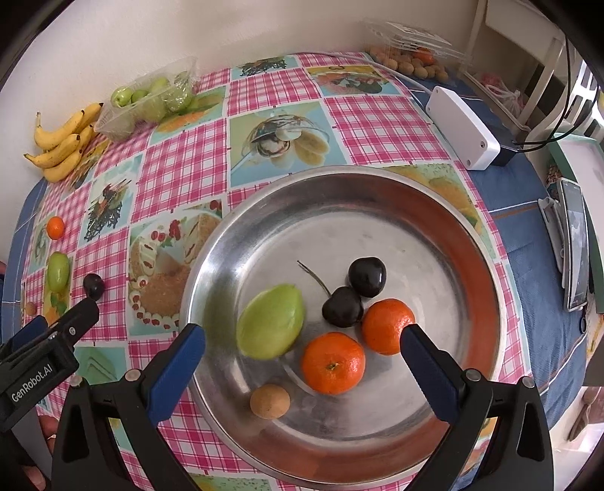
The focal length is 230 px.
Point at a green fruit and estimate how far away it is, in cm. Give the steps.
Pixel: (269, 324)
Opposite edges: (250, 357), (293, 285)
Span in the image = √((293 - 250)² + (357 - 285)²) = 84 px
Actual span ≈ 5.5 cm
Depth = focal length · actual span / span in the image = 230 · 5.5 / 84 = 15.1 cm
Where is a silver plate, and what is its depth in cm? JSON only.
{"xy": [370, 435], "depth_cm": 13.0}
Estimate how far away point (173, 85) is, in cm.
21.7
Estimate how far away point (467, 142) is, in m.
0.185
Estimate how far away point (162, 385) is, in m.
0.063
